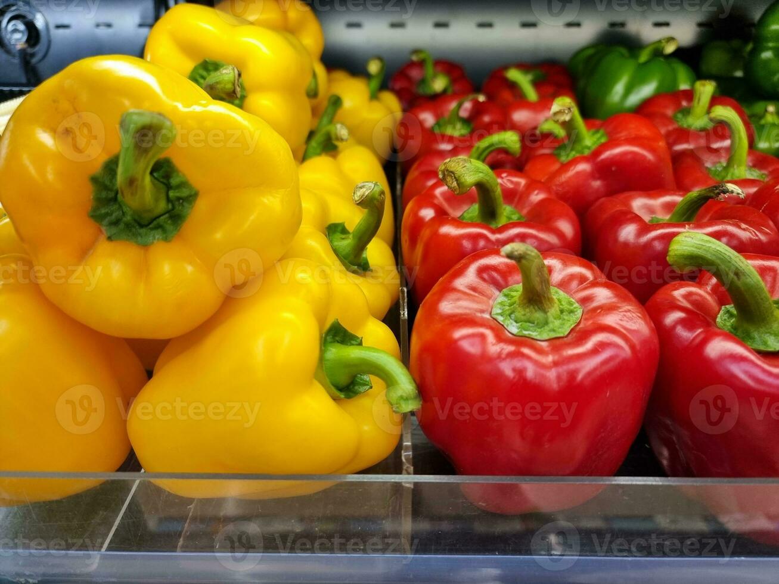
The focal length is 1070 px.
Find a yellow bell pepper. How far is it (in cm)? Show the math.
Location: (275, 390)
Opposite edges: (134, 446), (396, 341)
Size in the image = sqrt((396 - 134)**2 + (446 - 341)**2) = 282 px
Actual size ~ 10.1 cm
Distance = focal length * actual size / size in the image = 1070 * 10.1 / 282 = 38.3 cm
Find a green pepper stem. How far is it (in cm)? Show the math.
Location: (142, 161)
Opposite edges: (142, 224), (143, 109)
Size in the image = sqrt((143 - 142)**2 + (224 - 109)**2) = 115 px
Actual size ~ 3.6 cm
Distance = focal length * actual size / size in the image = 1070 * 3.6 / 115 = 33.5 cm
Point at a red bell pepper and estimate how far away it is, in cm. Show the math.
Location: (532, 372)
Opposite edges: (513, 244), (551, 508)
Size in the image = sqrt((551 - 513)**2 + (508 - 244)**2) = 267 px
Actual size ~ 9.6 cm
Distance = focal length * actual size / size in the image = 1070 * 9.6 / 267 = 38.5 cm
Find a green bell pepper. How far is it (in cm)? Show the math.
Location: (626, 75)
Opposite edges: (576, 85), (692, 69)
Size in the image = sqrt((692 - 576)**2 + (85 - 69)**2) = 117 px
Actual size ~ 7.3 cm
Distance = focal length * actual size / size in the image = 1070 * 7.3 / 117 = 66.8 cm
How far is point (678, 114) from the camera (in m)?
0.614
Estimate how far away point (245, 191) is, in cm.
37.5
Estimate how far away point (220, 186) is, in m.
0.372
